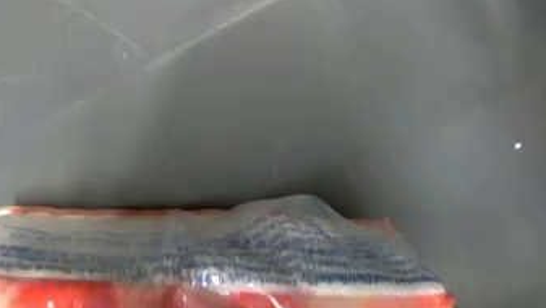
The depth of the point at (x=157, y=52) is 0.093 metres.
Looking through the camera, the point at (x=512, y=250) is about 0.109 metres away.
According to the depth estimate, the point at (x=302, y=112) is 0.099 metres from the camera.
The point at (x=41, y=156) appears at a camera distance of 0.093 metres.
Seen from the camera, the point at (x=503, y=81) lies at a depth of 0.101 metres.
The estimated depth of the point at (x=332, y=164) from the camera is 0.102 metres.
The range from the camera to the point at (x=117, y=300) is 0.066 metres.
